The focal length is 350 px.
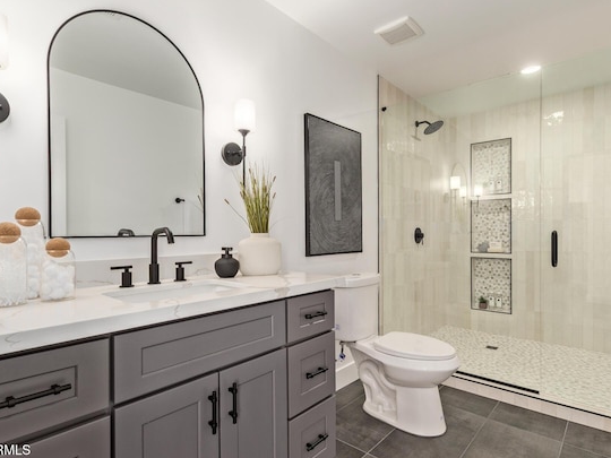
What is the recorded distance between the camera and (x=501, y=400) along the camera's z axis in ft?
7.82

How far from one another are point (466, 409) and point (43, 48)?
2.89 meters

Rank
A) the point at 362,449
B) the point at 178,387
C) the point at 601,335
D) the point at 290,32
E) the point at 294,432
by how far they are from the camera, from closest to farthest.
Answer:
the point at 178,387
the point at 294,432
the point at 362,449
the point at 290,32
the point at 601,335

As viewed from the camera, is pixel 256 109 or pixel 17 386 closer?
pixel 17 386

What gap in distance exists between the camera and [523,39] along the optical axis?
2.46 meters

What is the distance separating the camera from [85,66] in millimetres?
1420

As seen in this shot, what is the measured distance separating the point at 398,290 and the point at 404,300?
5.6 inches

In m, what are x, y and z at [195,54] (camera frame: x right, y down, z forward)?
(-0.55, -0.86, 1.76)

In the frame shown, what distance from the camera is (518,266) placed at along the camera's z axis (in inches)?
138

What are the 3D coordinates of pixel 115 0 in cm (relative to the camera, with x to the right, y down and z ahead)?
(-79, -96, 149)

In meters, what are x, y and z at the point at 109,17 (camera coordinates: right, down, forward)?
(-0.82, -0.88, 1.48)

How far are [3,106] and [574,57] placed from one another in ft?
11.7

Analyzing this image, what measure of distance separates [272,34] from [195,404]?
203 cm

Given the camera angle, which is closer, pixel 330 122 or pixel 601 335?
pixel 330 122

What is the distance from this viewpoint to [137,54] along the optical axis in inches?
61.6

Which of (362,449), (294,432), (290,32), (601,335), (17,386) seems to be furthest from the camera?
(601,335)

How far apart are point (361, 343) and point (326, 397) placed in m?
0.67

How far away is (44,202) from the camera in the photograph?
1.29 metres

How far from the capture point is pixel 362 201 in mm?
2779

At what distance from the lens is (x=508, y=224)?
3514 mm

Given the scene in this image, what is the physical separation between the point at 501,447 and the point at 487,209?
2.37 meters

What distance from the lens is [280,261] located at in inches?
73.7

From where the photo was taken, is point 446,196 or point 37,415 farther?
point 446,196
